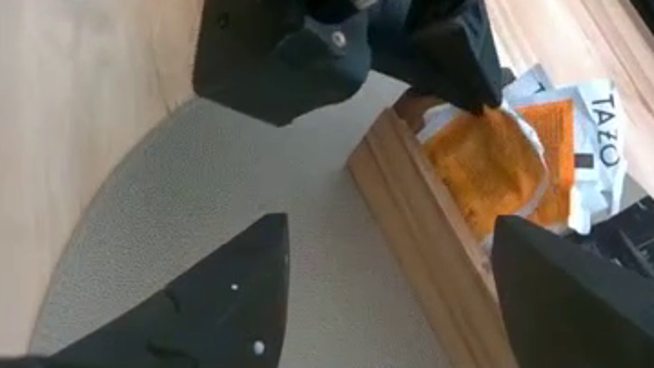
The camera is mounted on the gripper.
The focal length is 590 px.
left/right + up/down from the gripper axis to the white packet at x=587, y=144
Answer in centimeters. 9.7 cm right, 4.0 cm down
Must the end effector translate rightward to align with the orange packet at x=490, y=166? yes
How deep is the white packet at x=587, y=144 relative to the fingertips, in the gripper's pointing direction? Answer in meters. ~0.149 m
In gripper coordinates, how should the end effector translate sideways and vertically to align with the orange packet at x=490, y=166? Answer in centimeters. 5.3 cm right, 4.7 cm down
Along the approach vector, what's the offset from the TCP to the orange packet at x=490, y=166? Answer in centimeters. ~14.2 cm
